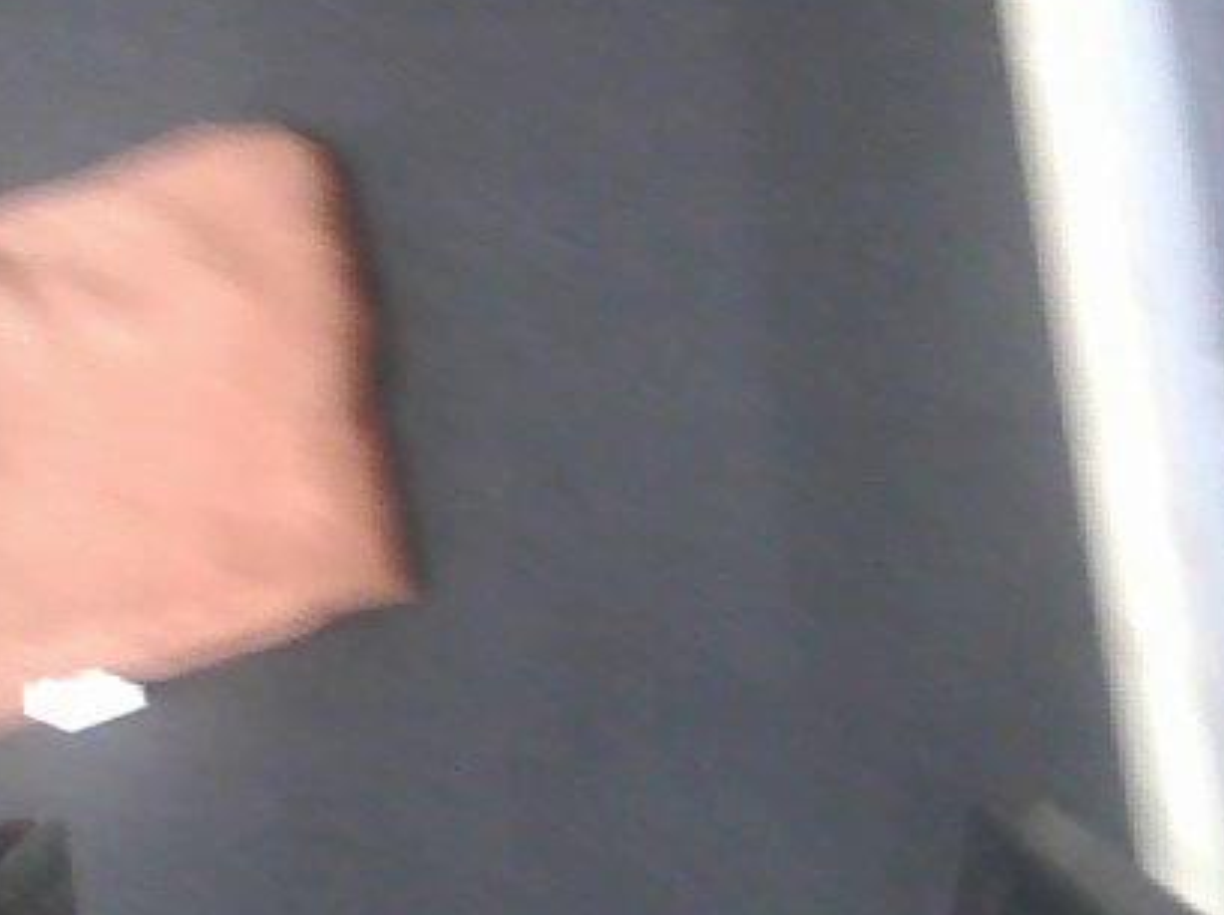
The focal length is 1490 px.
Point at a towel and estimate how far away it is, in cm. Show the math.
Position in the image: (118, 417)
Edge pixels: (69, 179), (144, 679)
Size in pixels = sqrt((144 - 69)^2 + (679 - 179)^2) = 506 px
Real size ≈ 16.9 cm
Depth = focal length * real size / size in pixels = 1490 * 16.9 / 506 = 49.8 cm
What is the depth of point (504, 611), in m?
0.45
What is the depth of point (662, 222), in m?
0.45
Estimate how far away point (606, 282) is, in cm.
45.5
